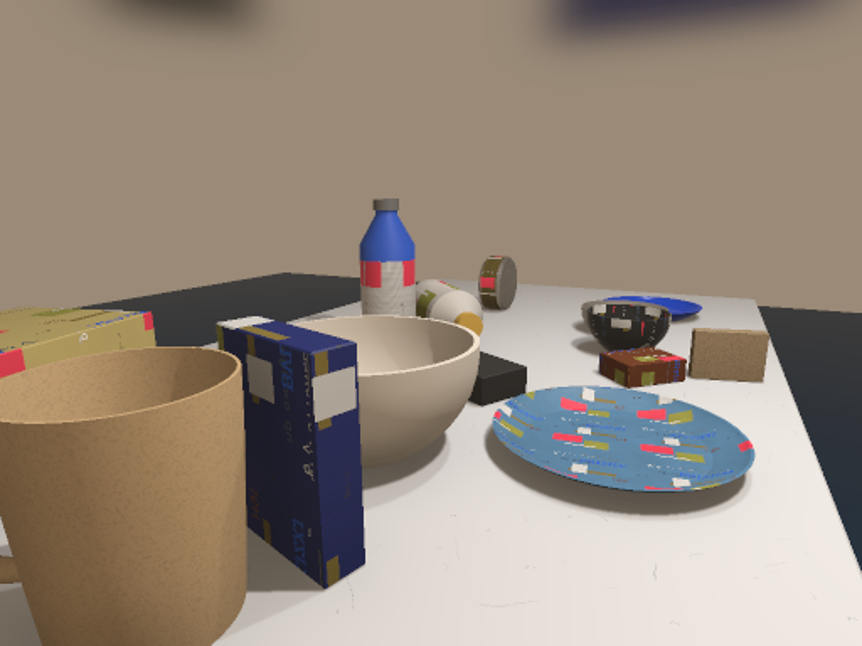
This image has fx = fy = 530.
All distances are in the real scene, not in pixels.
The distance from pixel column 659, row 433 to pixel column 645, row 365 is 114 millimetres.
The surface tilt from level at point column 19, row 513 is 87 degrees.
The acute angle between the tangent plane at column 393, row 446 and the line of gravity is 37 degrees.
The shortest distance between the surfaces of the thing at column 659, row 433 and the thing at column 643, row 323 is 130 millimetres.
